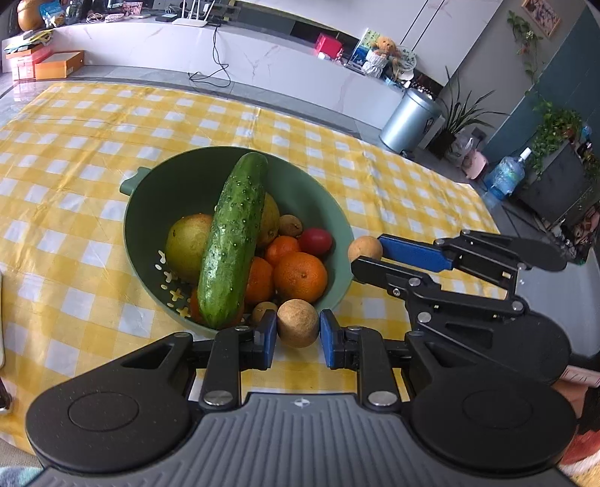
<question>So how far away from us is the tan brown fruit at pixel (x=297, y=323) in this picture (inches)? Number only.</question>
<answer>5.6</answer>
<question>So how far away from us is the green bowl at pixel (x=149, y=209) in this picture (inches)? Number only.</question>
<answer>8.4</answer>
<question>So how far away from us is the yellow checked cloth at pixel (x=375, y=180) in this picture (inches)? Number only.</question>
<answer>19.2</answer>
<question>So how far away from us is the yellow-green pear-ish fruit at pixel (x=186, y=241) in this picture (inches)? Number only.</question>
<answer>8.5</answer>
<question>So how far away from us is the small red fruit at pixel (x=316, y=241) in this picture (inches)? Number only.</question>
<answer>10.4</answer>
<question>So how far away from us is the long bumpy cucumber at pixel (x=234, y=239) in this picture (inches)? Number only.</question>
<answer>7.7</answer>
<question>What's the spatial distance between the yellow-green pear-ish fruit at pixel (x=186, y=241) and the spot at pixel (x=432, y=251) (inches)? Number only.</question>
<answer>7.4</answer>
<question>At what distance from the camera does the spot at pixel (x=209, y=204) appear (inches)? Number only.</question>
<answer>11.0</answer>
